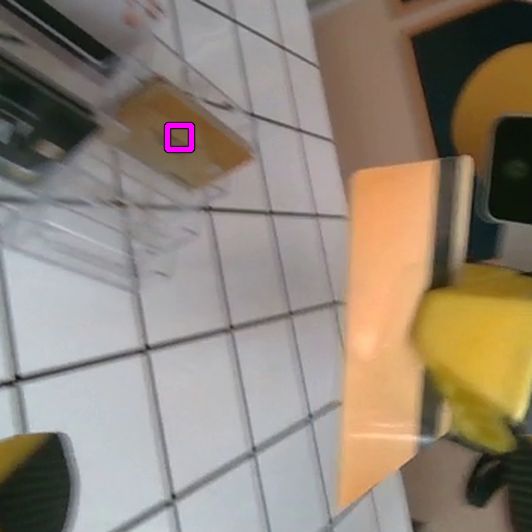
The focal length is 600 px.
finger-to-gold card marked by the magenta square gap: 28 cm.
